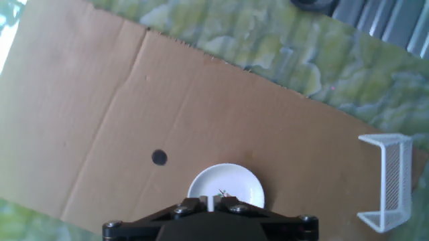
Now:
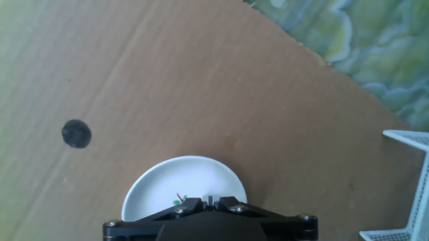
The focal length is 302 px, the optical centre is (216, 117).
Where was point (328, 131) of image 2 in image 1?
[316, 140]
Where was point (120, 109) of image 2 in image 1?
[181, 140]
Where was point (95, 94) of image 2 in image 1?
[167, 133]
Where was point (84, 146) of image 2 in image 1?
[164, 164]
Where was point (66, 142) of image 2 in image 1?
[154, 162]
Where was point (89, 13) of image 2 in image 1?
[160, 91]
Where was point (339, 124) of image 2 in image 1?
[323, 134]
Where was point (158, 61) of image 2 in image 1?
[199, 111]
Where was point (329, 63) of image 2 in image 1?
[307, 96]
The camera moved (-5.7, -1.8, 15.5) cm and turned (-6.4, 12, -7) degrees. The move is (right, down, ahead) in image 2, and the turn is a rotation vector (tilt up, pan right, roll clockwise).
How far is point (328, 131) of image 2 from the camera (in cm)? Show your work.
In image 1: (316, 140)
Lens distortion: small
Corrected for the turn = (316, 140) rotated by (6.4, -12, 7) degrees = (248, 114)
Disparity in x = 248 - 328 = -80 px
Pixels from centre = 248 - 216 = 32 px
Depth = (focal length * move right - pixels from centre * move ahead) / disparity = (302 * (-5.7) - 32 * 15.5) / (-80) = (-1721.4 - 496) / (-80) = -2217.4 / (-80) = 27.7 cm
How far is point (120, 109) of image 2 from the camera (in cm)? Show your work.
In image 1: (181, 140)
Lens distortion: small
Corrected for the turn = (181, 140) rotated by (6.4, -12, 7) degrees = (114, 98)
Disparity in y = 98 - 109 = -11 px
Pixels from centre = 98 - 117 = -19 px
Depth = (focal length * move down - pixels from centre * move ahead) / disparity = (302 * (-1.8) - (-19) * 15.5) / (-11) = (-543.6 - (-294.5)) / (-11) = -249.1 / (-11) = 22.6 cm
